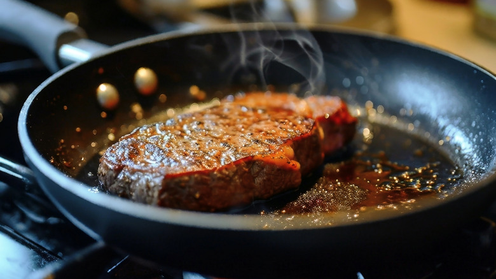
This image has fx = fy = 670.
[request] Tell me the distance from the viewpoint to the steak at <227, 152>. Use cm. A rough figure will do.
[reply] Approximately 38 cm
